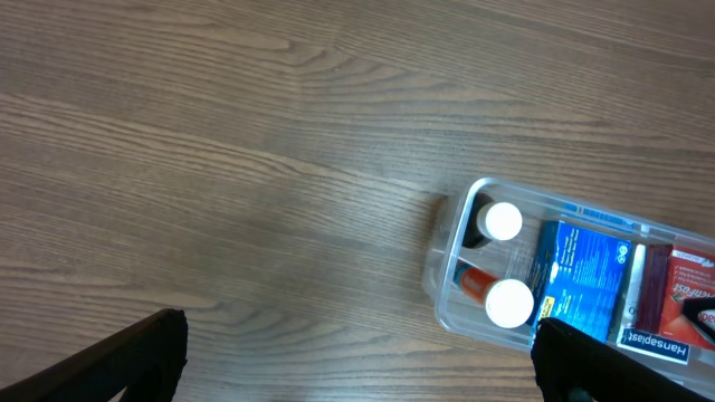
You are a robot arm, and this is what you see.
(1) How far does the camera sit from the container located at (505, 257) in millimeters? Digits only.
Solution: 398
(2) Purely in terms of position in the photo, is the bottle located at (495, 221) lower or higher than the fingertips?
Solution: Higher.
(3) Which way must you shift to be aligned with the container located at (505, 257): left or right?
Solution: right
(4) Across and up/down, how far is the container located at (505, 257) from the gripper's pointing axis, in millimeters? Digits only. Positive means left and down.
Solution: [-161, 158]
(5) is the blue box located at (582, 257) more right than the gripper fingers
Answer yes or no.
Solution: Yes.
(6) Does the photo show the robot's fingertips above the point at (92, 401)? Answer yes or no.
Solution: Yes.
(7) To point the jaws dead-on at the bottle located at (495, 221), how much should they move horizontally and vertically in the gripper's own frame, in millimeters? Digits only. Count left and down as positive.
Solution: [-105, 64]
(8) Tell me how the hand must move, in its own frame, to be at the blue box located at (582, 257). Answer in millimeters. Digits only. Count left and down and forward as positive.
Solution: [-228, 140, 235]
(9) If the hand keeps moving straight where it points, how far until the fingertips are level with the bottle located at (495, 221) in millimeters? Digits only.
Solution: 172
